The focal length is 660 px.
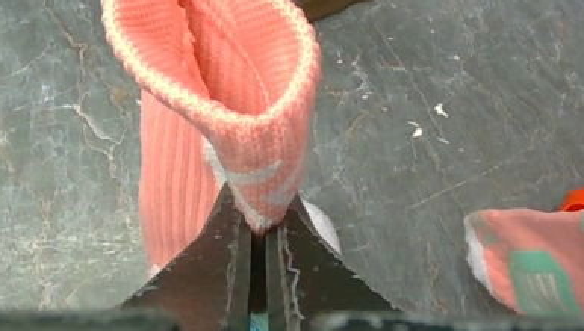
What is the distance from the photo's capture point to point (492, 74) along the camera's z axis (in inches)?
18.14

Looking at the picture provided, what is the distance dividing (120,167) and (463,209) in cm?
21.6

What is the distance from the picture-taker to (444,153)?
0.431 m

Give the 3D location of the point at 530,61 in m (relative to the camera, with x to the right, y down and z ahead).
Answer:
(0.170, -0.075, 0.469)

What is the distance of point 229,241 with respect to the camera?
10.4 cm

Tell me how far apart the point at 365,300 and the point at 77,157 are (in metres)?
0.350

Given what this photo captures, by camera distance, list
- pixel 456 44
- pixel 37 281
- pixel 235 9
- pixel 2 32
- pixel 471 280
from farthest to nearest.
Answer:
pixel 456 44 > pixel 2 32 > pixel 471 280 > pixel 37 281 > pixel 235 9

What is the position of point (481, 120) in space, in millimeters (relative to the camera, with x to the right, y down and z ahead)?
(128, -31, 445)

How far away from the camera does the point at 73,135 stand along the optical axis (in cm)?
40.8

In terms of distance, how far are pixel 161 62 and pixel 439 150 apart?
13.38 inches

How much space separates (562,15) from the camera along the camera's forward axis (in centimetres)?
48.9

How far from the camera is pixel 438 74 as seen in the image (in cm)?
45.6

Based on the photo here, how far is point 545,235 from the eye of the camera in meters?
0.303

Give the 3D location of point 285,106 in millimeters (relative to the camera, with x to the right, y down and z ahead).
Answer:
(-1, -9, 97)

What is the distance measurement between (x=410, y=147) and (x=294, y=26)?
0.330 metres

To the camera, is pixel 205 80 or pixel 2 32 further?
pixel 2 32

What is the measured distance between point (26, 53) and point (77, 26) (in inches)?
1.54

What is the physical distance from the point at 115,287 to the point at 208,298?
31.0 centimetres

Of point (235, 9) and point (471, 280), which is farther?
point (471, 280)

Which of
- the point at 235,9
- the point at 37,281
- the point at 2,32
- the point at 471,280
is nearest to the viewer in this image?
the point at 235,9

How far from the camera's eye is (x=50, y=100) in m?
0.416

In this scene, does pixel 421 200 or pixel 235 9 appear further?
pixel 421 200

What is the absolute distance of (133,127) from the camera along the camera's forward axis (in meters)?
0.414
